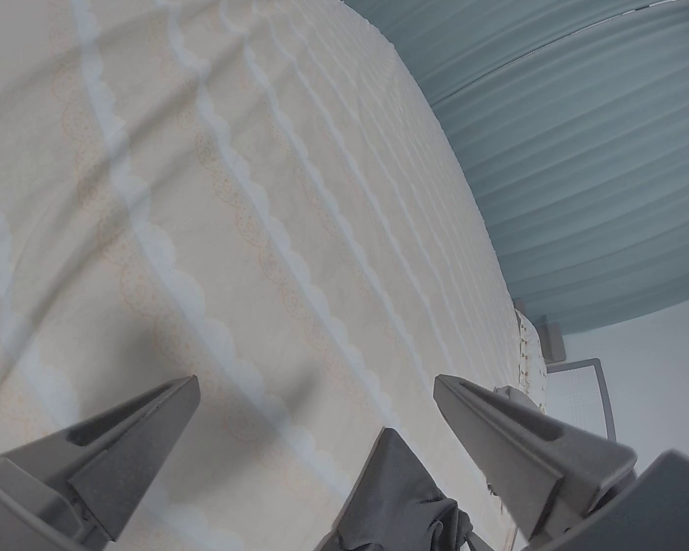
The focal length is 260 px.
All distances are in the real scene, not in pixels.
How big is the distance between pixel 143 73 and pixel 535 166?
1.644 meters

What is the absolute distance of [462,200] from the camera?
2.656 feet

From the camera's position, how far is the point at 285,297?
16.6 centimetres

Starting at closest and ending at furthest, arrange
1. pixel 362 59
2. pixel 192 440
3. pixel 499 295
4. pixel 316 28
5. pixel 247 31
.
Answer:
pixel 192 440, pixel 247 31, pixel 316 28, pixel 362 59, pixel 499 295

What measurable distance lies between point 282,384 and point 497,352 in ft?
2.379

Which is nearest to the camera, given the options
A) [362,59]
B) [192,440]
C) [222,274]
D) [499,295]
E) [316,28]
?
[192,440]

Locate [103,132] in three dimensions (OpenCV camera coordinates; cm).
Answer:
(-12.6, -7.5, 8.7)

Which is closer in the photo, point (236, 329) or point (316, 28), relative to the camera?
point (236, 329)

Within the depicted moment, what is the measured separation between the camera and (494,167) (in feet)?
4.156

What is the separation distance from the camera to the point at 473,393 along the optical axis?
0.079 meters

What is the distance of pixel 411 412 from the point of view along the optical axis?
255 mm

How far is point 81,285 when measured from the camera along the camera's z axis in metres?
0.076

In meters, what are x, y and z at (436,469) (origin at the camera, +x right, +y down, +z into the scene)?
(0.123, 0.248, 0.278)

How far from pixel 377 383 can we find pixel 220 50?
324 millimetres

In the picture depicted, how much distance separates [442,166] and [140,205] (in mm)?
780

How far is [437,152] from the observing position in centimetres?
72.1

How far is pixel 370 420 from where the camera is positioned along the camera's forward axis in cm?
20.3

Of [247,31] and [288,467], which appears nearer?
[288,467]

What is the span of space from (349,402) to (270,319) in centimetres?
9.5

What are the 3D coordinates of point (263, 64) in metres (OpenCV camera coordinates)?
(-0.076, -0.210, 0.197)

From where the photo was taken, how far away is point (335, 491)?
0.515 ft

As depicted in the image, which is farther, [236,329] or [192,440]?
[236,329]

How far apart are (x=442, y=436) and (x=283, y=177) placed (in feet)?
1.179
